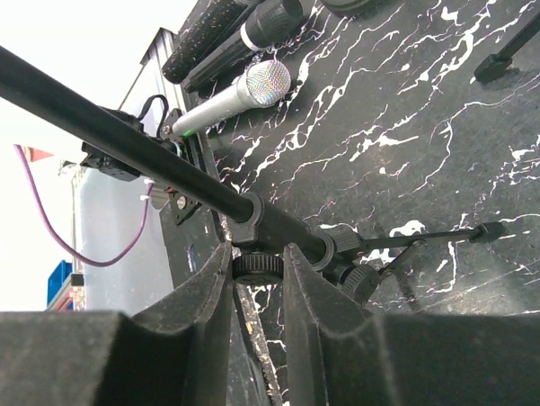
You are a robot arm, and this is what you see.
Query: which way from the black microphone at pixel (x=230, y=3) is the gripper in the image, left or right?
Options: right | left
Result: right
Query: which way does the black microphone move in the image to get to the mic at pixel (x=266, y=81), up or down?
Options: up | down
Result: down
